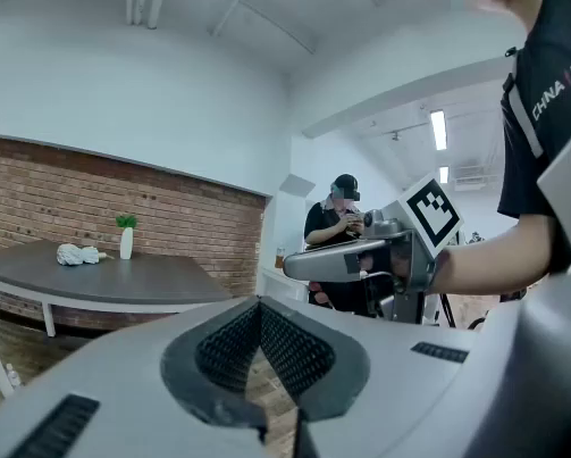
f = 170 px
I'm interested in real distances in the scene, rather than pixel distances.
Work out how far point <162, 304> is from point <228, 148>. 1.32 metres
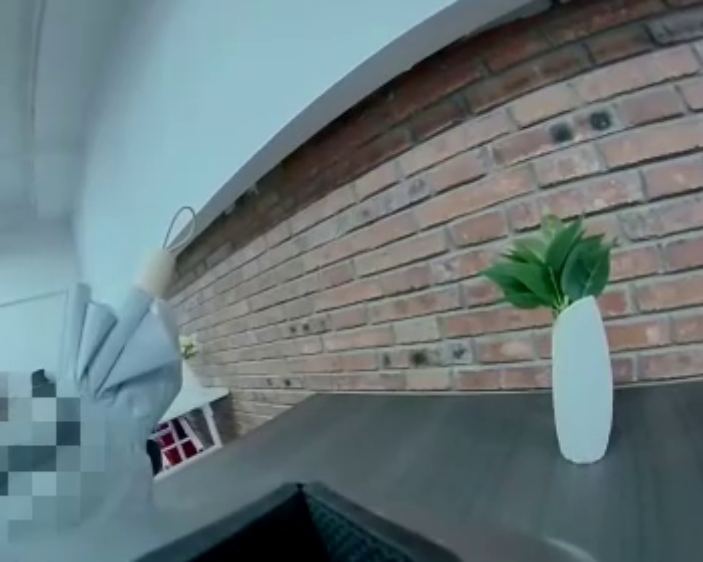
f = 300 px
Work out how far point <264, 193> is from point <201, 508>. 0.87 metres
